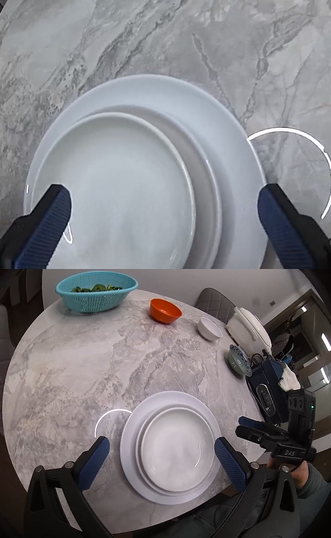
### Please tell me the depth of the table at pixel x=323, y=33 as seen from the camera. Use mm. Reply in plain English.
189 mm.

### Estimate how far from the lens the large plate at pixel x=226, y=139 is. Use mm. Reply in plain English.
I'd estimate 179 mm.

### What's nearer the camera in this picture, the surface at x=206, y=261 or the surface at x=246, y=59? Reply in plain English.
The surface at x=206, y=261 is closer.

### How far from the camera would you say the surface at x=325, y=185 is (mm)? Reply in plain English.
Around 166 mm.

